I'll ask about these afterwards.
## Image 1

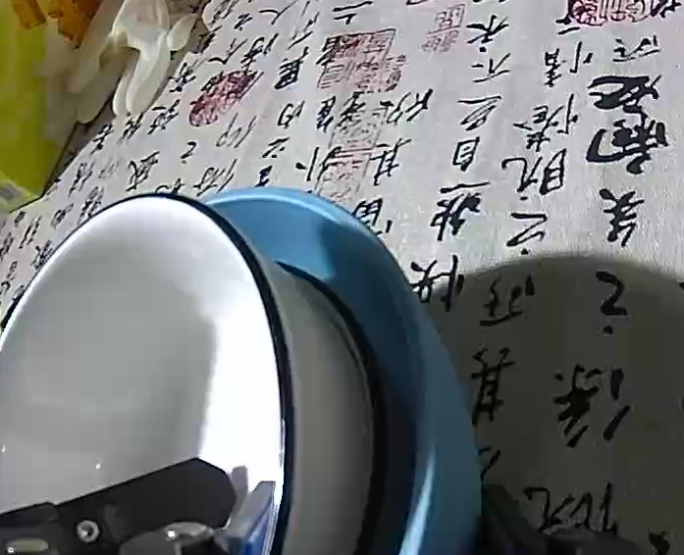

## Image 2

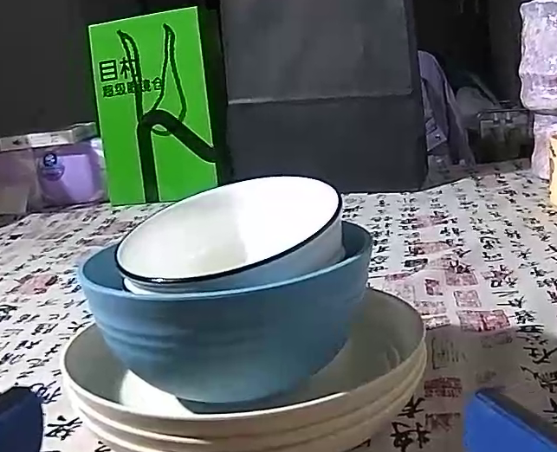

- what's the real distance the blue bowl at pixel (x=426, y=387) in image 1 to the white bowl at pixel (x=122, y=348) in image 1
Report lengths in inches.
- ~3.6 inches
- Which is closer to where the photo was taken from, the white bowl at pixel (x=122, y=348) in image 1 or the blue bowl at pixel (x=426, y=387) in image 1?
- The blue bowl
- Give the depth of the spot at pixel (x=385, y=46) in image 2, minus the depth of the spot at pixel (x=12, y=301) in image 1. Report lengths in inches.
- 15.5 inches
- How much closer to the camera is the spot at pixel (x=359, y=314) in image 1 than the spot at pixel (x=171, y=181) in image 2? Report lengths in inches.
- 31.5 inches
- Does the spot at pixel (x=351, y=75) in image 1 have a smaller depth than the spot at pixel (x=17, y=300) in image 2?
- Yes
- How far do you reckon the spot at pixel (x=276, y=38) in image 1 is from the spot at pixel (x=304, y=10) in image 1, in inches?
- ~0.9 inches
